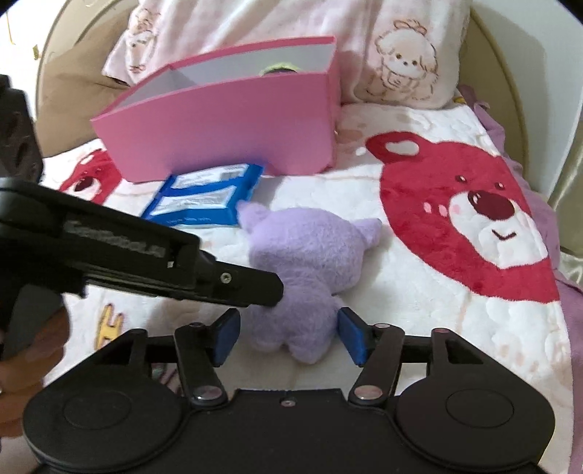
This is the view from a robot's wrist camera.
Is the blanket at (419,292) nearer to the camera than the blue wipes pack at (203,197), or the other way round?
A: the blue wipes pack B: the blanket
B: the blanket
Judging from the image, how far is the pillow at (400,55) from the blue wipes pack at (203,197)?
A: 6 in B: 28 in C: 13 in D: 3 in
C: 13 in
Does the spot at (140,47) appear deeper in the image than the pillow at (400,55)?
A: Yes B: No
A: Yes
Is the pink box at (225,128) or is the plush toy at (309,248) the farther one from the camera?
A: the pink box B: the plush toy
A: the pink box
the spot at (361,303) or the spot at (360,321) nearer to camera
A: the spot at (361,303) B: the spot at (360,321)
B: the spot at (360,321)
The plush toy at (309,248) to the spot at (361,303), how far?
A: 8 in B: 3 in C: 2 in D: 5 in
C: 2 in
farther from camera: the spot at (87,112) than the spot at (462,193)?
A: Yes B: No
A: Yes
How far back from the lens is the spot at (494,337)?
A: 10 in B: 19 in C: 3 in D: 5 in
D: 5 in
